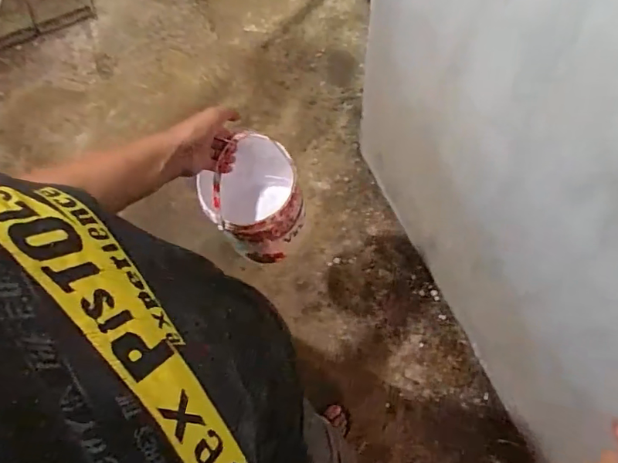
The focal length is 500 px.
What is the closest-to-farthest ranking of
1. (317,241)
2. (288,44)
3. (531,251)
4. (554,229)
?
1. (554,229)
2. (531,251)
3. (317,241)
4. (288,44)

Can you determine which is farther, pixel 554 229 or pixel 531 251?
pixel 531 251

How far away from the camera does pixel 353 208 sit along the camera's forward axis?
5.284 feet

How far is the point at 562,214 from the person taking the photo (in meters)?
0.708

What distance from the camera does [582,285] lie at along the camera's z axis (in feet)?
2.481

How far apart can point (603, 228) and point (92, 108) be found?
5.699ft

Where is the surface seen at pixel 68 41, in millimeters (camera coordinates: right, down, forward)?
(-997, -790, 2081)

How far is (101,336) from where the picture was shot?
268 mm

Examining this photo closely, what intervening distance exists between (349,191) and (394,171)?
0.328 meters

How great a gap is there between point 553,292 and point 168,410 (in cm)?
80.9

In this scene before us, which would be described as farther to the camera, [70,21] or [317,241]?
[70,21]

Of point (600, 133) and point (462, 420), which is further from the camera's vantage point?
point (462, 420)

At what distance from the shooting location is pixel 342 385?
1448 millimetres

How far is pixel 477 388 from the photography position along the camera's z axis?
137.8cm

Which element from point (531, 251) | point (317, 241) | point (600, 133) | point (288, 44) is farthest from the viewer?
point (288, 44)

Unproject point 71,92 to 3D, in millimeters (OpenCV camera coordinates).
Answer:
(-916, -536, 1938)

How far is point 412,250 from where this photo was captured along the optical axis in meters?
1.525

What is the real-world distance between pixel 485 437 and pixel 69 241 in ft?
4.344

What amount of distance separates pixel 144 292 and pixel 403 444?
126.6cm

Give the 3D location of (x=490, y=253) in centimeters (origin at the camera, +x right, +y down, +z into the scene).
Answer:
(39.5, 4.8, 107.3)

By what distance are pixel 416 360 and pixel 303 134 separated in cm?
85.1

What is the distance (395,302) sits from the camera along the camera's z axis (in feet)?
4.874

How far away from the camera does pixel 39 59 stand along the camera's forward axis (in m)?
2.076
